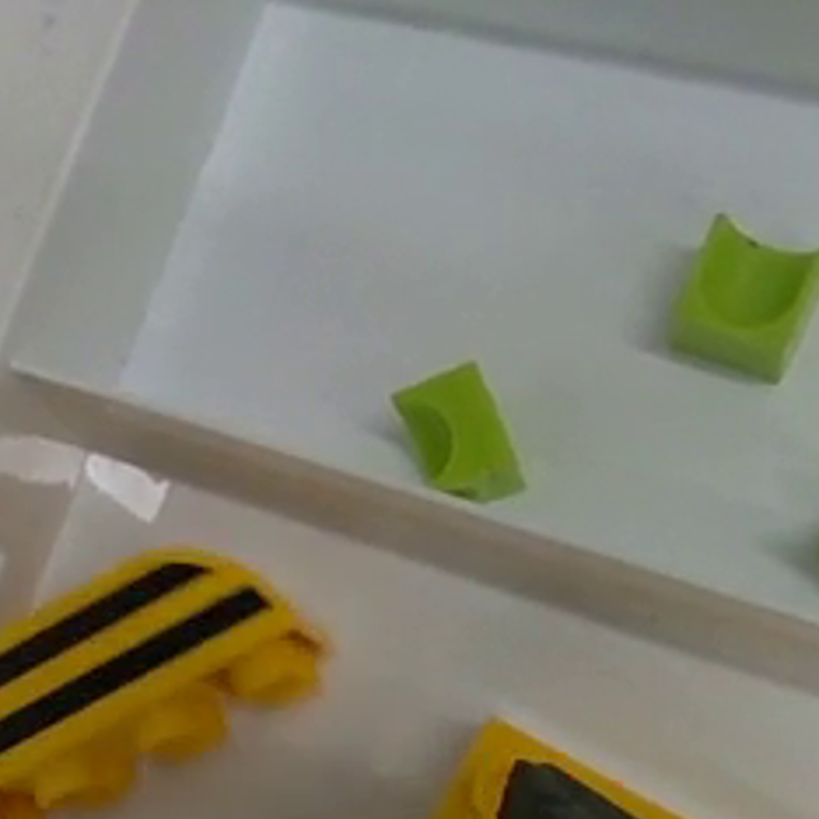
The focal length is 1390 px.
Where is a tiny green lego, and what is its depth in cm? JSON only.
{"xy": [456, 428], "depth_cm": 19.2}
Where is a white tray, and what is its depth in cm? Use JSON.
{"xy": [425, 113], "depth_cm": 21.6}
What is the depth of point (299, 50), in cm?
22.4
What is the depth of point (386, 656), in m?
0.20
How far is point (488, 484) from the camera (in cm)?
19.6
